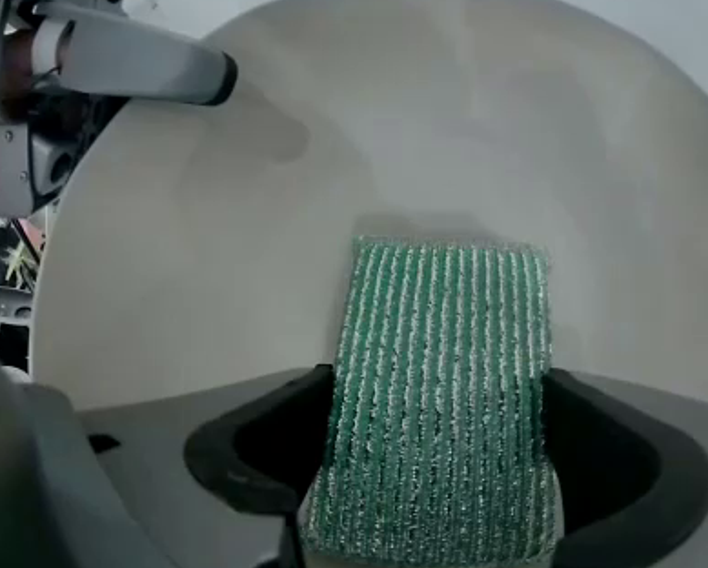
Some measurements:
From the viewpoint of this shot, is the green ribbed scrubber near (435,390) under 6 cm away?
nope

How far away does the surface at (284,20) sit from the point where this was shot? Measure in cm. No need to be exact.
~11 cm

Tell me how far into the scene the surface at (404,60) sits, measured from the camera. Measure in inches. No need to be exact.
~5 in

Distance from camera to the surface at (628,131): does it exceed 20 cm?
nope

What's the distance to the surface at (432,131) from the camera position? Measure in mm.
~130 mm

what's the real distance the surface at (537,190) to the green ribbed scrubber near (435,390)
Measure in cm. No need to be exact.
~11 cm

